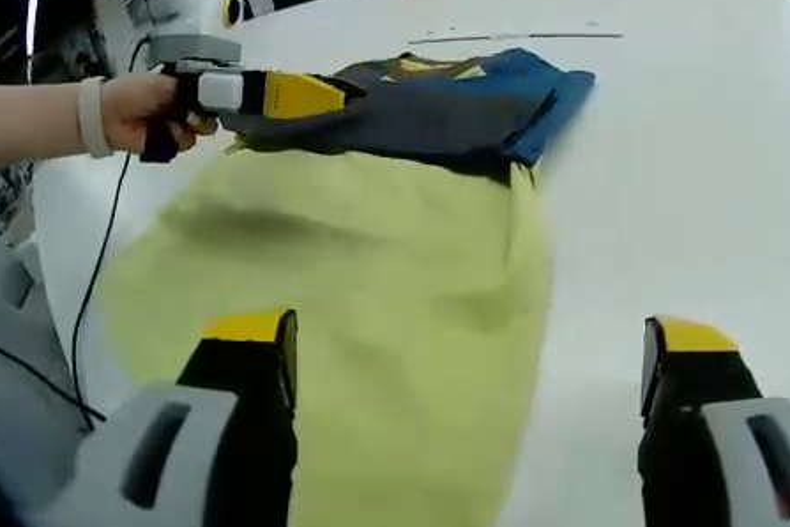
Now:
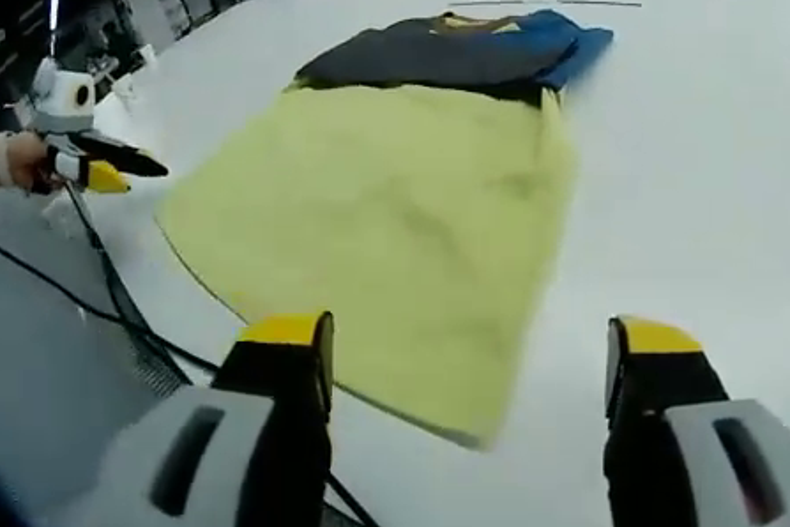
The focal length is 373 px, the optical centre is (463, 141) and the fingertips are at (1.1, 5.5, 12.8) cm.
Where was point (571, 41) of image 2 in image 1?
[548, 92]
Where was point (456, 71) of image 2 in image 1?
[410, 135]
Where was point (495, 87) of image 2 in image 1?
[455, 159]
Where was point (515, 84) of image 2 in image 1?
[479, 155]
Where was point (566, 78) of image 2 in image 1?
[542, 144]
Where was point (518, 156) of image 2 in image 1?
[485, 254]
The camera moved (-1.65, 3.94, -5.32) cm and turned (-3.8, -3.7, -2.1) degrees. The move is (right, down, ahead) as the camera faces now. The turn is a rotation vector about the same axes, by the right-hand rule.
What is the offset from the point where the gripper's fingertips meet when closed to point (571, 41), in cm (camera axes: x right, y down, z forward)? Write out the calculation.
Match in image 1: (548, 92)
Lens distortion: too large to triangulate
Estimated depth ~ 32.7 cm
Right of the camera ~ 10.1 cm
Down from the camera ~ -9.3 cm
Offset = (right, down, depth) - fingertips = (10.1, -9.3, 32.7) - (1.1, 5.5, 12.8) = (9.0, -14.8, 19.9) cm
Is that point where the fingertips would close? no
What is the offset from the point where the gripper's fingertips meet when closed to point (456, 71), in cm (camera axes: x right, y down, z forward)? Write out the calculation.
Match in image 1: (410, 135)
Lens distortion: small
With the camera's turn undone = (410, 135) rotated by (3.8, 3.7, 2.1) degrees = (435, 109)
Disparity in y = 109 - 71 = 38 px
Pixels from centre = 109 - 141 = -32 px
Depth = (focal length * move down - pixels from centre * move ahead) / disparity = (373 * 3.94 - (-32) * (-5.32)) / 38 = (1469.62 - 170.24) / 38 = 1299.38 / 38 = 34.2 cm
Right of the camera = (x - centre x) * depth / focal length = (456 - 463) * 34.2 / 373 = -0.6 cm
Down from the camera = (y - centre y) * depth / focal length = (71 - 141) * 34.2 / 373 = -6.4 cm
Offset = (right, down, depth) - fingertips = (-0.6, -6.4, 34.2) - (1.1, 5.5, 12.8) = (-1.7, -11.9, 21.4) cm
Is that point where the fingertips would close? no
